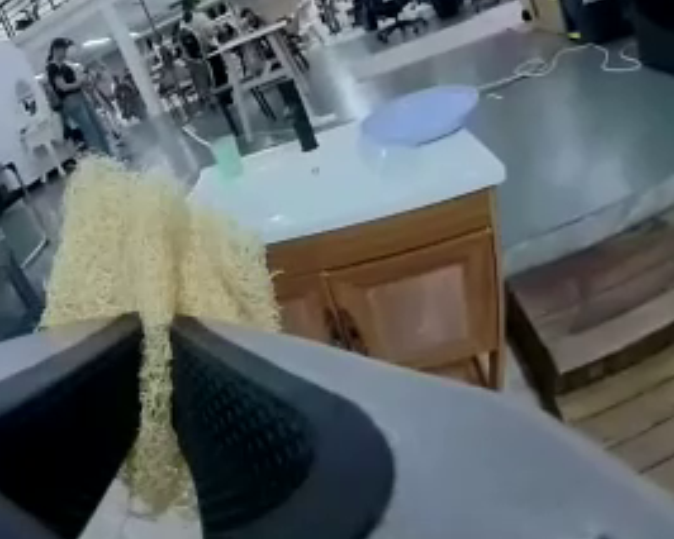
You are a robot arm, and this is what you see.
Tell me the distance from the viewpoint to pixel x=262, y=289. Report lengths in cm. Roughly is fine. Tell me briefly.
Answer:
Its depth is about 13 centimetres.
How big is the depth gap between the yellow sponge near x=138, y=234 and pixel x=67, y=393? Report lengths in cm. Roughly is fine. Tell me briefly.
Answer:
Roughly 3 centimetres.
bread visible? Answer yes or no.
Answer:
no
